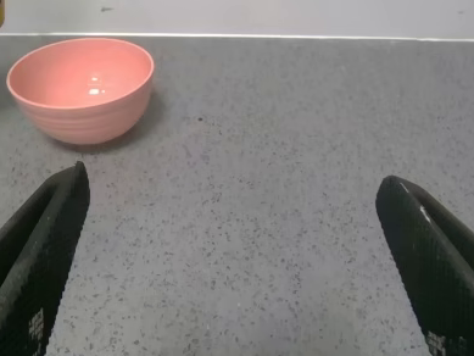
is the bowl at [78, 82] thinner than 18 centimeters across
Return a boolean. True
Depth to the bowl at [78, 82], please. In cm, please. Around 45.8 centimeters.
